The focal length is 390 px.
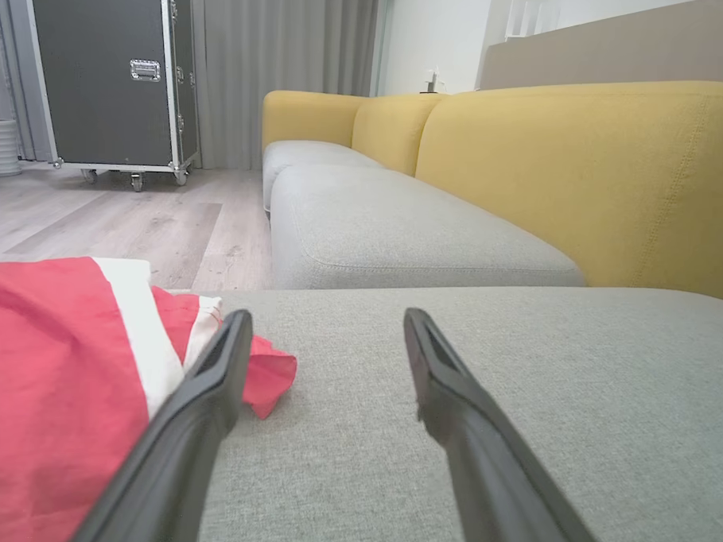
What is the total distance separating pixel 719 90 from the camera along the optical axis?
684 mm

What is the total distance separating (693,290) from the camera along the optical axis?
769 millimetres

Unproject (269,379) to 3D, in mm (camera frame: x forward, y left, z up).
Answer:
(239, 58, -69)

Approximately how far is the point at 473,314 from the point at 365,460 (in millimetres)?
235

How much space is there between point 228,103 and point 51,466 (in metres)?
3.60

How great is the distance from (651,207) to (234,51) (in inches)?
130.46

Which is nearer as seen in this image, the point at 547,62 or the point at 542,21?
the point at 547,62

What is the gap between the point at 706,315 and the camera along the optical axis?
0.51 meters

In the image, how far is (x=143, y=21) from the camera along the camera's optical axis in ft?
6.61

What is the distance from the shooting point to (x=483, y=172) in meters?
1.21

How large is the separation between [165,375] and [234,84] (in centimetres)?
356.6

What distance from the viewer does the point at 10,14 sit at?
2.56m

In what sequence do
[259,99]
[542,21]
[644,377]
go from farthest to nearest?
1. [259,99]
2. [542,21]
3. [644,377]

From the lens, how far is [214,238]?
5.538 ft

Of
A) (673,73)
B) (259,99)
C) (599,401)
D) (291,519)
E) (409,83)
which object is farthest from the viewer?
(259,99)

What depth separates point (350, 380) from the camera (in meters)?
0.28

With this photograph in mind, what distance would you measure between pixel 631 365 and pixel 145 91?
255.8 cm

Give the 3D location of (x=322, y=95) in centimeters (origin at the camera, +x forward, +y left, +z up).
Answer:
(269.5, 26.8, 119.3)

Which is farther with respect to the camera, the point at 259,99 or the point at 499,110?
the point at 259,99

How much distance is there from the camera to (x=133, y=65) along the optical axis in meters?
2.07

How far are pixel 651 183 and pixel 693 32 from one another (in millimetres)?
547

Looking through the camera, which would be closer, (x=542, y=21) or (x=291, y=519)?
(x=291, y=519)

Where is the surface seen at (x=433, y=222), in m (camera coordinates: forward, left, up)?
(0.833, -0.149, 0.101)
